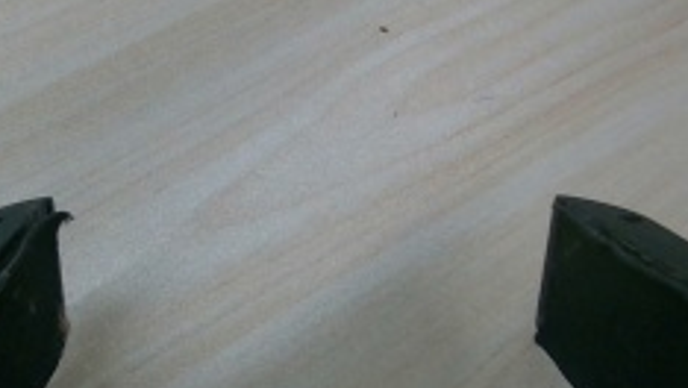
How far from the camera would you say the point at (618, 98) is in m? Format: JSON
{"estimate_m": 0.150}

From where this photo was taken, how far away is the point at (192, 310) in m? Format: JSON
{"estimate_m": 0.113}

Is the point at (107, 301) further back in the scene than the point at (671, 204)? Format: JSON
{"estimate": false}

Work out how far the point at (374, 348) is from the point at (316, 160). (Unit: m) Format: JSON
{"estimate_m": 0.039}

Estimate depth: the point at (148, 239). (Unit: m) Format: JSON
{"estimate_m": 0.117}

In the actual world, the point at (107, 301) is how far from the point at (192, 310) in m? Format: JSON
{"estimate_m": 0.015}

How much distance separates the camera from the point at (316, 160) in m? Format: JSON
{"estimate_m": 0.130}

